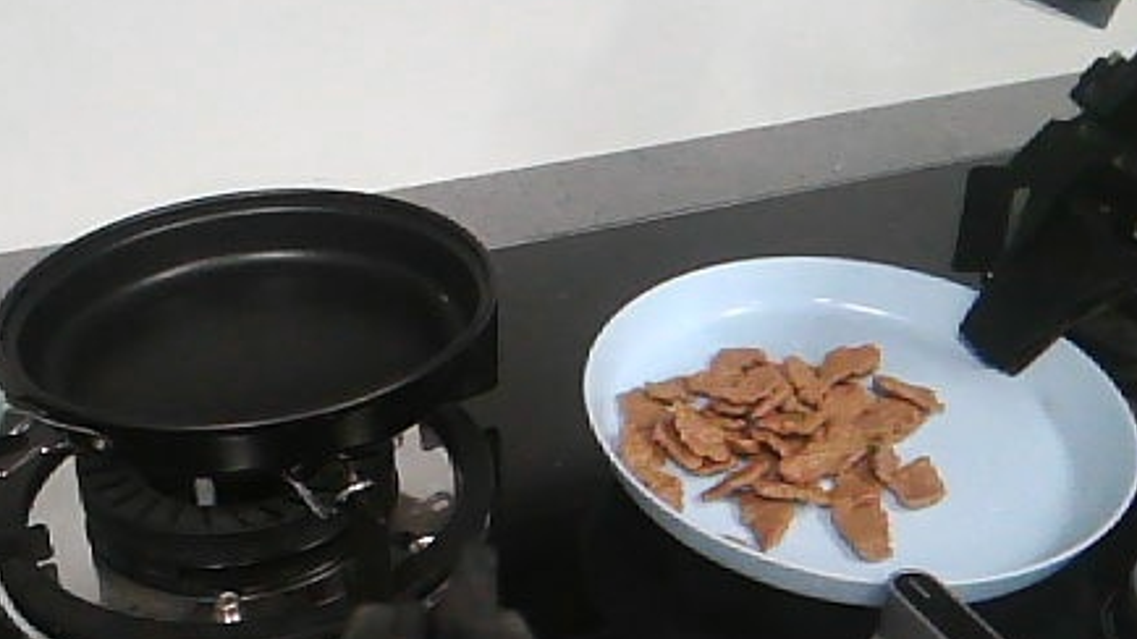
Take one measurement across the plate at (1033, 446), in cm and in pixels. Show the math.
True size ≈ 18.2 cm
Edge pixels: (588, 365), (1127, 500)
Size in the image = √((1127 − 588)² + (500 − 365)²) = 556 px
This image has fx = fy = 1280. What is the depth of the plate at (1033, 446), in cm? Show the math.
Depth = focal length × true size / size in the image = 1280 × 18.2 / 556 = 41.9 cm
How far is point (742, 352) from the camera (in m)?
0.501
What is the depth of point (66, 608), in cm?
40.8
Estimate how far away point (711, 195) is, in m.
0.700
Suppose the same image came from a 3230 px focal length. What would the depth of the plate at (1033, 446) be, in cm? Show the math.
Depth = focal length × true size / size in the image = 3230 × 18.2 / 556 = 105.7 cm
